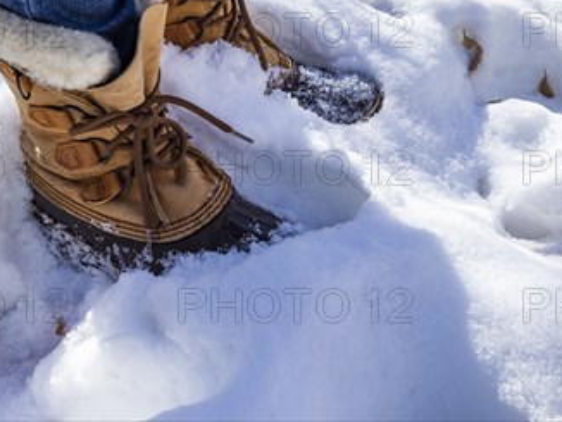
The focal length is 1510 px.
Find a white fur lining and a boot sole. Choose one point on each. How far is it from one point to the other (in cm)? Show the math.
White fur lining: pixel (52, 40), depth ≈ 128.8 cm
Boot sole: pixel (150, 255), depth ≈ 139.2 cm
Gap across the image ≈ 20.9 cm
Depth gap = 139.2 − 128.8 = 10.4 cm
Total distance = √(gap across the image² + depth gap²) = √(20.9² + 10.4²) = 23.3 cm
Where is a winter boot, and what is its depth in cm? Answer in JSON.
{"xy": [111, 136], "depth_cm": 136.6}
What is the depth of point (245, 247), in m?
1.422
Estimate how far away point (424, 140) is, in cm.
164.6
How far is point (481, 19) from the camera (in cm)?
189.6
